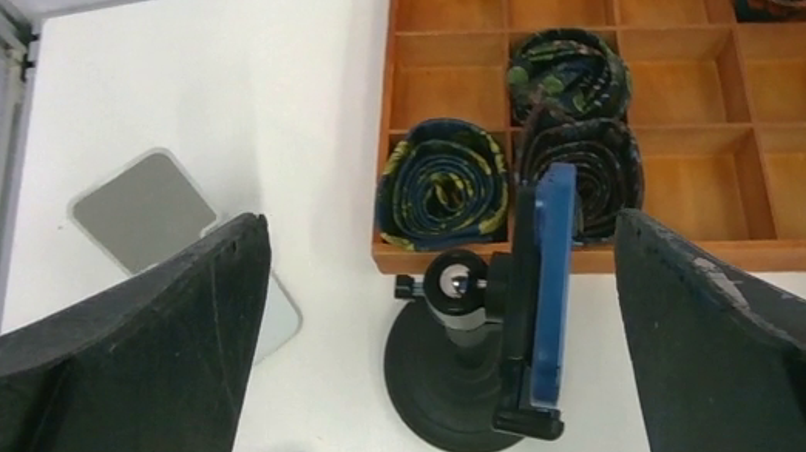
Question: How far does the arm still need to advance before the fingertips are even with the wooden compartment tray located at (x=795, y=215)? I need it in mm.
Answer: About 175 mm.

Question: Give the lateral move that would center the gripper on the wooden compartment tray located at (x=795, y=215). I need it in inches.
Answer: 9.7 in right.

